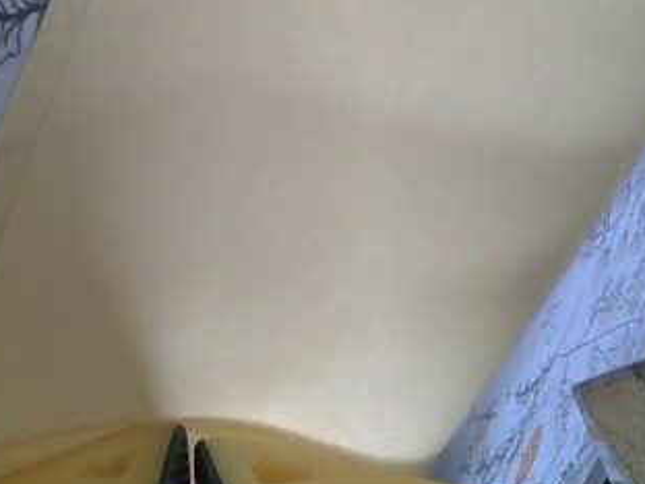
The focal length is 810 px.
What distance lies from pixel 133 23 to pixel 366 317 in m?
0.064

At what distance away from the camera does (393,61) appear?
10.6 centimetres

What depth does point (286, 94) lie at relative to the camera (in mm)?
91

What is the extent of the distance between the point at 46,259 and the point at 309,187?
3.7 cm

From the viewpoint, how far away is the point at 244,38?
0.084 meters

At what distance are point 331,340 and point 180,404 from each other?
0.028 metres

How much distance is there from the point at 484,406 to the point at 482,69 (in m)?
0.113

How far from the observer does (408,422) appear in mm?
153

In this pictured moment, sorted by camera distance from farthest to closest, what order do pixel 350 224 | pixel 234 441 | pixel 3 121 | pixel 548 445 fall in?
pixel 548 445, pixel 350 224, pixel 234 441, pixel 3 121

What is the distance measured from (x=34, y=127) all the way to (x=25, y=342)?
0.068ft

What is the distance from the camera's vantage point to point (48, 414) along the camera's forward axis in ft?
0.261

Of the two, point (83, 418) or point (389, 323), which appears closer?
point (83, 418)

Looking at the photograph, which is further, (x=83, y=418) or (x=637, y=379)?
(x=637, y=379)

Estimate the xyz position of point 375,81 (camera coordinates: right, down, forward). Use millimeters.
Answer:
(7, -21, 104)

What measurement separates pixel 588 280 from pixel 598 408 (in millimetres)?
163

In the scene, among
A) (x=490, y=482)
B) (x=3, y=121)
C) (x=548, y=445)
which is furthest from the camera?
(x=548, y=445)

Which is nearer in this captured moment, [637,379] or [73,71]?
[73,71]

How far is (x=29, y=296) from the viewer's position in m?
0.073

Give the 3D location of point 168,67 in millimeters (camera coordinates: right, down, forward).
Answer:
(-15, -17, 78)

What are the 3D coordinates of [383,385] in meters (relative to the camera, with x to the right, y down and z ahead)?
(0.009, 0.023, 0.136)

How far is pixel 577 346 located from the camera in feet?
0.959

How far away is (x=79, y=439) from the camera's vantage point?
83 millimetres

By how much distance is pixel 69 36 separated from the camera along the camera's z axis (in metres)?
0.067
